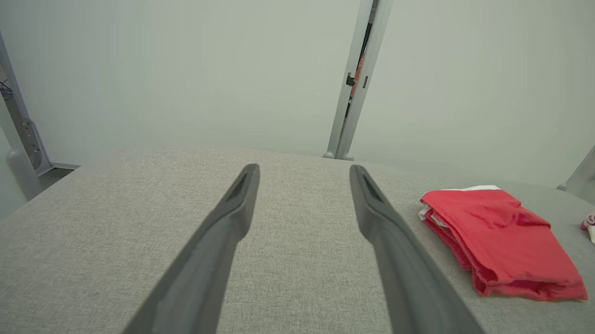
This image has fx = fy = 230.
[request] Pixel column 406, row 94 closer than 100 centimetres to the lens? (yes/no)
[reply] yes
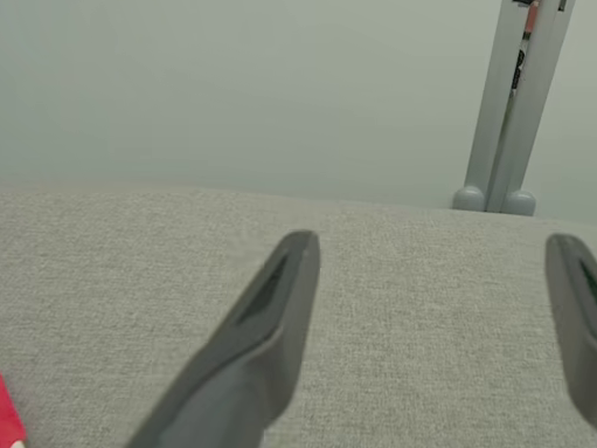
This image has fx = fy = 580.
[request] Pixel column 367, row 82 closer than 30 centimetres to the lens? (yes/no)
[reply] no
